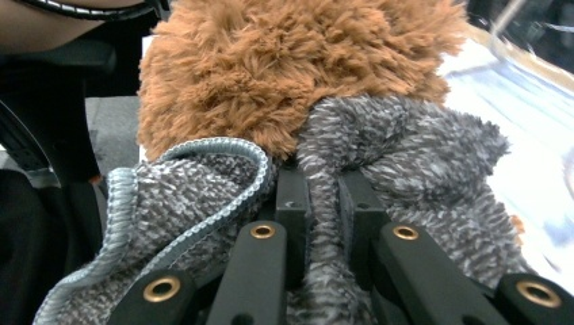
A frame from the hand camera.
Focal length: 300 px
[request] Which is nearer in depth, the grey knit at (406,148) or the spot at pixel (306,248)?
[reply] The closer one is the spot at pixel (306,248).
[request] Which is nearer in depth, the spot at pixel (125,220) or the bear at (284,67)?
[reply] The closer one is the spot at pixel (125,220).
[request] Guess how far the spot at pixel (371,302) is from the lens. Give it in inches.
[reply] About 3.0 inches.
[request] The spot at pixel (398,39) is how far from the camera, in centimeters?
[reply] Roughly 12.3 centimeters.
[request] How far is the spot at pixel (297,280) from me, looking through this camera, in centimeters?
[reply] Estimated at 7.8 centimeters.
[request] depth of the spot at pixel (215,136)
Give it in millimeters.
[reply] Somewhere near 108 millimeters.
